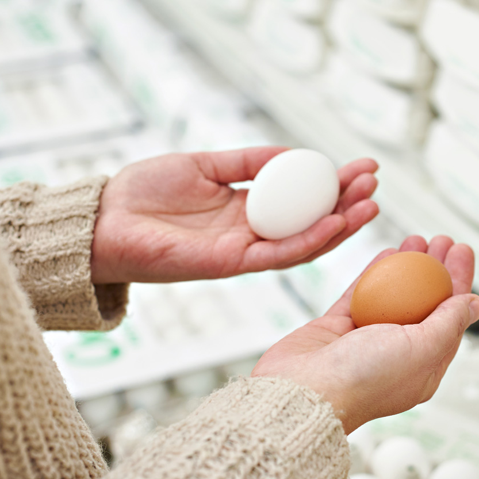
<question>How much distance separates the camera from the brown egg at (401, 290)? Give it in cm. Digits only.</question>
<answer>49.6</answer>
<question>Find the distance between the spot at pixel (387, 37) and the camera. Give it in cm. Digits only.</question>
<answer>71.2</answer>
<question>Determine whether the white egg at (291, 193) is positioned at a distance of less than 30 centimeters from the camera.</question>
<answer>no</answer>
<question>distance from camera to the spot at pixel (156, 259)? Give it in cm. Digits only.</question>
<answer>54.3</answer>
<question>What is the depth value of the spot at pixel (214, 169)? Give it in cm. Digits only.</question>
<answer>59.1</answer>
<question>Tell me how far into the scene the spot at pixel (464, 8) sits, measured from the camera. Give it in cm. Digits only.</question>
<answer>62.6</answer>
